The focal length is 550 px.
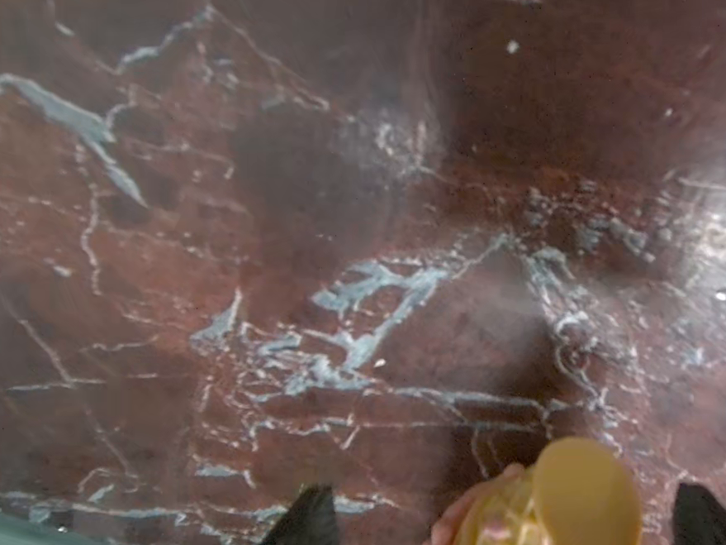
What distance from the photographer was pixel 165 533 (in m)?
0.20

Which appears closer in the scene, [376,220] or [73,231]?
[376,220]

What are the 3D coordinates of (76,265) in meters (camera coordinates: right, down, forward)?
(-0.061, -0.003, 0.144)

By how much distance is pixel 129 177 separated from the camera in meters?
0.13

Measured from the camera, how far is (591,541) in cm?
9.3

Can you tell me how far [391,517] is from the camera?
0.530 feet

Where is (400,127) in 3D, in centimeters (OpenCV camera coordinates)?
(0.7, -2.5, 10.0)

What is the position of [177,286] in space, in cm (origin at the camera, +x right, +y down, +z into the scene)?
(-3.9, 0.2, 13.8)

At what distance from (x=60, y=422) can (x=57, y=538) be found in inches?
2.15

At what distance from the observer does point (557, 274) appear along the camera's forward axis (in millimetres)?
106

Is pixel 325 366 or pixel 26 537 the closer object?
pixel 325 366

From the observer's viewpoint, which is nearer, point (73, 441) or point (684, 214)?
point (684, 214)

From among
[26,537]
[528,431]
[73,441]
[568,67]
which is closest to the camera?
[568,67]

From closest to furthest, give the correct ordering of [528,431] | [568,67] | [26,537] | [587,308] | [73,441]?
[568,67] < [587,308] < [528,431] < [73,441] < [26,537]

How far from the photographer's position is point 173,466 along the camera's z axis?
0.578ft

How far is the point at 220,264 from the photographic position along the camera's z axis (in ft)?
0.43

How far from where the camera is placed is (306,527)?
0.303 ft

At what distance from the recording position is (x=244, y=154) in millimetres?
114

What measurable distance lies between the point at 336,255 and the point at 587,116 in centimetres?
5.8

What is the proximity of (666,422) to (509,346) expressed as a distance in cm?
4.0

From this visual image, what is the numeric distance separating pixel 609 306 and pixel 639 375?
19 millimetres

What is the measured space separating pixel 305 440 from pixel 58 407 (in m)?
0.07
